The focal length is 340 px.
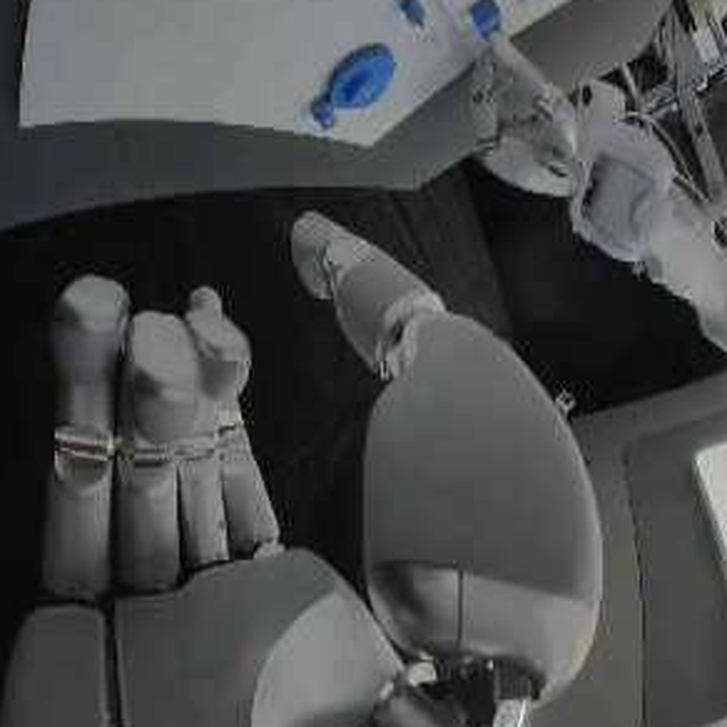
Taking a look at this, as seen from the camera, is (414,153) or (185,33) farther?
(414,153)

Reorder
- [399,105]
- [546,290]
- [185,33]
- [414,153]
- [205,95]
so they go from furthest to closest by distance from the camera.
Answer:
[546,290] > [414,153] > [399,105] > [205,95] > [185,33]

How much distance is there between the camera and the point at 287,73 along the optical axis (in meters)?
0.21

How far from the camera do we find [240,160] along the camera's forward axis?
29.3 cm

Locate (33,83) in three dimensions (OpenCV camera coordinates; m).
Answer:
(-0.150, -0.112, 0.084)

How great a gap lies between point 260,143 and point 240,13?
0.15 meters

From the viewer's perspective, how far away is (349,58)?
0.22m

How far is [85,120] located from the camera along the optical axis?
133 mm

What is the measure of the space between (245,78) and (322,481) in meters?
0.70

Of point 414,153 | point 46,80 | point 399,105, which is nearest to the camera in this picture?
point 46,80

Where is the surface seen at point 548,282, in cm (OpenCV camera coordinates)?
(167.8, -55.8, 279.6)

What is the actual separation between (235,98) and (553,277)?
314.2cm

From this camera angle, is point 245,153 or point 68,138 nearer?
point 68,138

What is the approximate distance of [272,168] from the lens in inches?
13.69

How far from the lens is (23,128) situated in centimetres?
10.1

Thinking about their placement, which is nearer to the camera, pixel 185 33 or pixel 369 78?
pixel 185 33

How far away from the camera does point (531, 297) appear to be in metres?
2.96

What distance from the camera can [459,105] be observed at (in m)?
0.44

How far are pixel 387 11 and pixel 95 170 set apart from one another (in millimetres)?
233

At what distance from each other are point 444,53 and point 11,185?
37.9cm

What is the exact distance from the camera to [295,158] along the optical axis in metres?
0.35

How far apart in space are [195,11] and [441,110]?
1.305ft

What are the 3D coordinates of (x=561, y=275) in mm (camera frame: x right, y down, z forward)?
(1754, -595, 2698)
